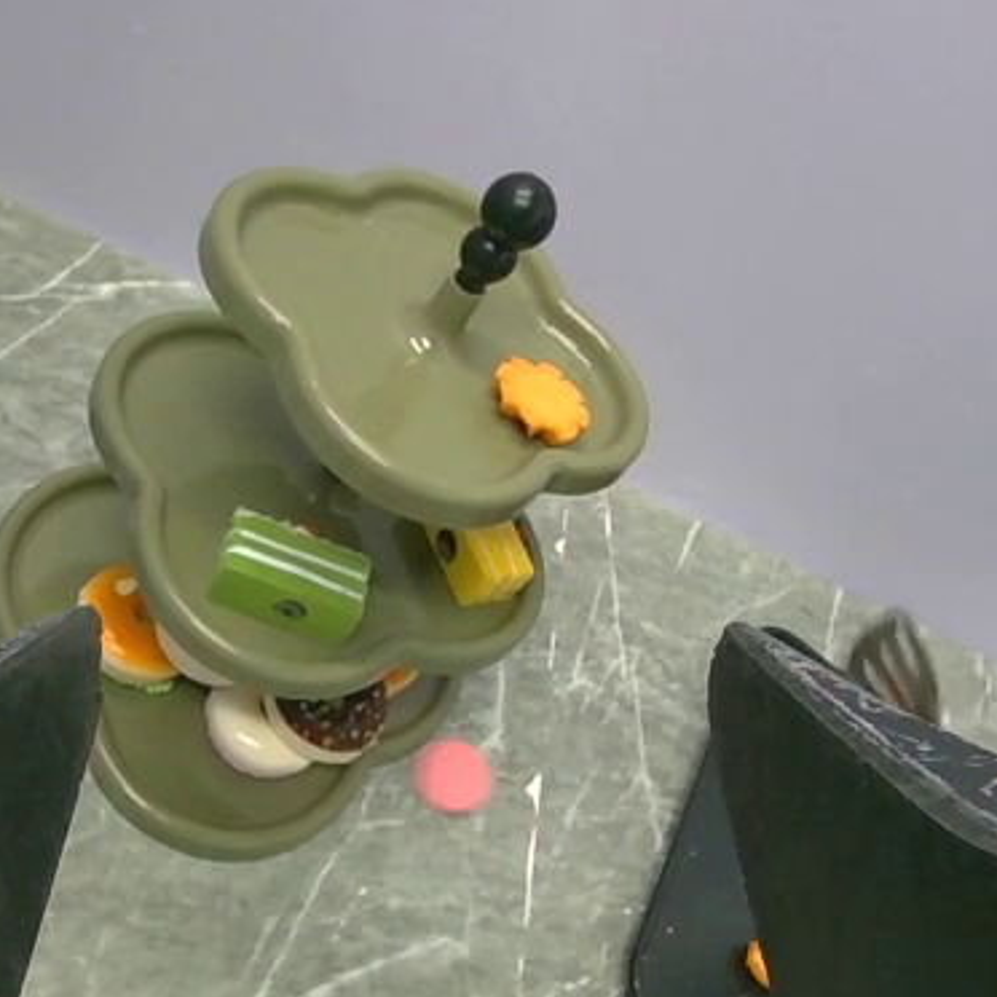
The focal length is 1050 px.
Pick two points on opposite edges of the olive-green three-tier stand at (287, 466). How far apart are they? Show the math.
Real size ~ 24.3 cm
Opposite edges: (114, 343), (524, 636)
Size in pixels = sqrt((524 - 114)**2 + (636 - 343)**2) = 504 px
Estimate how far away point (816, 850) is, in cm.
10.5
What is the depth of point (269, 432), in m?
0.523
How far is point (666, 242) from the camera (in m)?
0.692
